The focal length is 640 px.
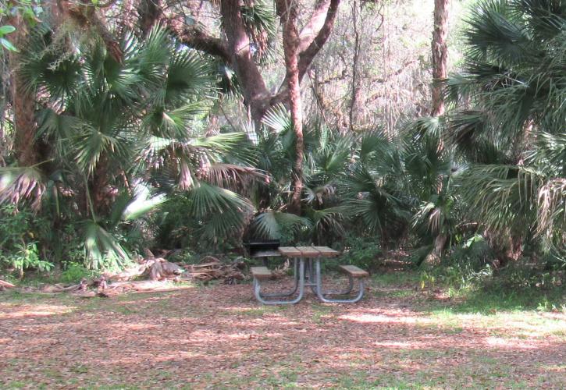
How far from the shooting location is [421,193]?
10.5 m

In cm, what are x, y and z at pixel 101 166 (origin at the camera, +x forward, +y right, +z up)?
(1055, -301, 47)

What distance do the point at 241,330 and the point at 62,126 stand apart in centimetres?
509

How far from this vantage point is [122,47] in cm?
1016

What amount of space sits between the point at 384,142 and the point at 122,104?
4.71 meters

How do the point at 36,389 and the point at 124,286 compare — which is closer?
the point at 36,389

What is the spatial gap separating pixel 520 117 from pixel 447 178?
8.19 feet

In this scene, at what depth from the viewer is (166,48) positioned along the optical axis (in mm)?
10281

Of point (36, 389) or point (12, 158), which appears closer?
point (36, 389)

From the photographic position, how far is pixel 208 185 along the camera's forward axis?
10.3 metres

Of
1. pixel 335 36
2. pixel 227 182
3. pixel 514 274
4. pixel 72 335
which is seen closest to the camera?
pixel 72 335

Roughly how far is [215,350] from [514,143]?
16.0 feet

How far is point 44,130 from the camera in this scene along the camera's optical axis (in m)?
10.3

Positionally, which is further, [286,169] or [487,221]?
[286,169]

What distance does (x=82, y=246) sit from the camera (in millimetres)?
10250

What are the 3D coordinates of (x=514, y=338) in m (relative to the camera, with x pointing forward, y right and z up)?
(6.43, 2.33, -1.44)

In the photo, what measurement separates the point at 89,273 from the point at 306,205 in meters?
3.87

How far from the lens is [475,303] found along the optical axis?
320 inches

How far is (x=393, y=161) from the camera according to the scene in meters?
10.7

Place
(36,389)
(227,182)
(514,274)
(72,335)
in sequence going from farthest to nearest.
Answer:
1. (227,182)
2. (514,274)
3. (72,335)
4. (36,389)

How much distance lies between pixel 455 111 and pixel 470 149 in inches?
28.9

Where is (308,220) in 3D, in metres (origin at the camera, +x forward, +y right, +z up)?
(11.02, 0.45, -0.44)

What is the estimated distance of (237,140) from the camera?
11.0 metres
